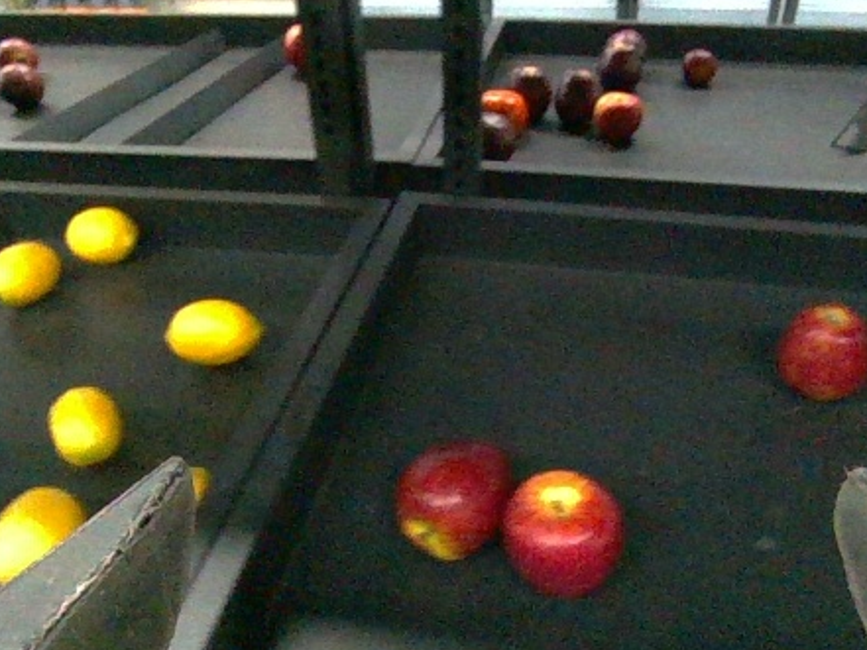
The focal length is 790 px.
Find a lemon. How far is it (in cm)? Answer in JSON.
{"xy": [211, 332], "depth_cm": 76.8}
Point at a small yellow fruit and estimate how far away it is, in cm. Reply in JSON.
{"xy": [24, 270], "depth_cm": 89.9}
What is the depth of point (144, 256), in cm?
99.7
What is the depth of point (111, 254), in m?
0.961
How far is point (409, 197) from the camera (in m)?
0.942
